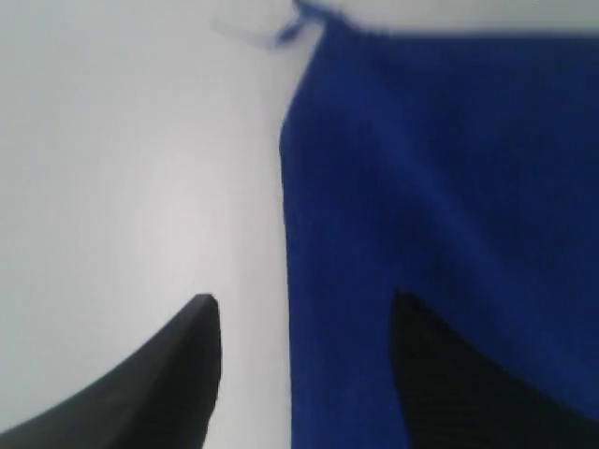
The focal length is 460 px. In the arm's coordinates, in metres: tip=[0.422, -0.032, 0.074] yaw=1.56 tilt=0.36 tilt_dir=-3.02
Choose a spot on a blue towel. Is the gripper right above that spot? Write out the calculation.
Blue towel: at (440, 156)
Where the gripper would land: (309, 283)
Gap right in the image ≈ 0.049 m
Gap up in the image ≈ 0.050 m
Image right, in the arm's axes = (cos(yaw), sin(yaw)) = (cos(1.56), sin(1.56)) = (0.011, 1.000)
Image up, in the arm's axes = (-sin(yaw), cos(yaw)) = (-1.000, 0.011)
Move = gap right × image right + gap up × image up = 0.049 × (0.011, 1.000) + 0.050 × (-1.000, 0.011) = (-0.049, 0.050) m
Target = tip + move = (0.422, -0.032) + (-0.049, 0.050) = (0.373, 0.018) m
Distance to move = √((-0.049)² + 0.050²) = 0.070 m
Lined up (within 0.02 m)? 0.070 ≥ 0.02, so no
